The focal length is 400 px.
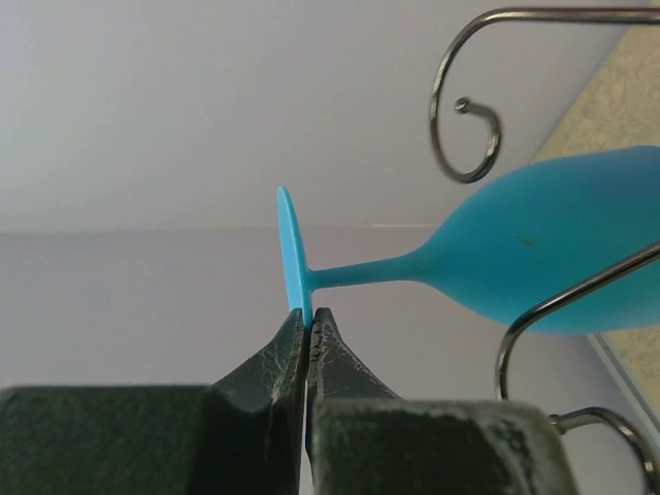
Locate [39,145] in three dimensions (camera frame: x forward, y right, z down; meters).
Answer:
(0.394, -0.294, -0.105)

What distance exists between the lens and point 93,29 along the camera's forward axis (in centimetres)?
32.9

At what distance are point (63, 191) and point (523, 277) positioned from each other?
47.9cm

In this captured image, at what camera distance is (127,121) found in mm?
393

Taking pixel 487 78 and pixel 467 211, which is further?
pixel 487 78

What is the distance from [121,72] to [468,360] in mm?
471

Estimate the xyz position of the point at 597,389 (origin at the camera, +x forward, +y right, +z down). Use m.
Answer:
(0.475, 0.314, 0.165)

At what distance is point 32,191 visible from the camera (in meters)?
0.43

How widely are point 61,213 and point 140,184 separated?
0.10 m

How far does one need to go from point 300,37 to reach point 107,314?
344 millimetres

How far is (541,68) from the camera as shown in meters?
0.44

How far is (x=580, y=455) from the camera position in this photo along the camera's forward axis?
16.67 inches

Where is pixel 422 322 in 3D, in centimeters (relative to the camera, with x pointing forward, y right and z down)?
(49.8, 10.8, 8.8)

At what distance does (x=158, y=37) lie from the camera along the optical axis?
34.4 cm

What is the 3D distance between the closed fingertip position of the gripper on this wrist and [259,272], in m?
0.36

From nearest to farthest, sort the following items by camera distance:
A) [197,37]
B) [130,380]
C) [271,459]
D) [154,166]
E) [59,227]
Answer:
[271,459], [197,37], [130,380], [154,166], [59,227]

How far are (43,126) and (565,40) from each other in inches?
21.17

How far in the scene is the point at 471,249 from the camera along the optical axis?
0.14 m

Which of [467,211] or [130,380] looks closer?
[467,211]

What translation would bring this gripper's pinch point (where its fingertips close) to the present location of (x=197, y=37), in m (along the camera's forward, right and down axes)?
(0.202, -0.113, -0.213)

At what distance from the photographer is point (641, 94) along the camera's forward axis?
40.6 centimetres

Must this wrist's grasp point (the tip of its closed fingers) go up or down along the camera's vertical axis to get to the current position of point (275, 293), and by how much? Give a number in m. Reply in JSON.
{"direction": "down", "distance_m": 0.026}

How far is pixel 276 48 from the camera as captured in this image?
371mm

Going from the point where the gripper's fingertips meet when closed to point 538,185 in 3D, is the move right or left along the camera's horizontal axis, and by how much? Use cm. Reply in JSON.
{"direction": "right", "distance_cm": 8.1}

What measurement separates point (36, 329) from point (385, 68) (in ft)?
1.46

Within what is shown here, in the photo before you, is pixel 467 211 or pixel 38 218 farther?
pixel 38 218

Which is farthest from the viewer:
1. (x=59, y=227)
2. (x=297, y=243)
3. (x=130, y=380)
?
(x=59, y=227)
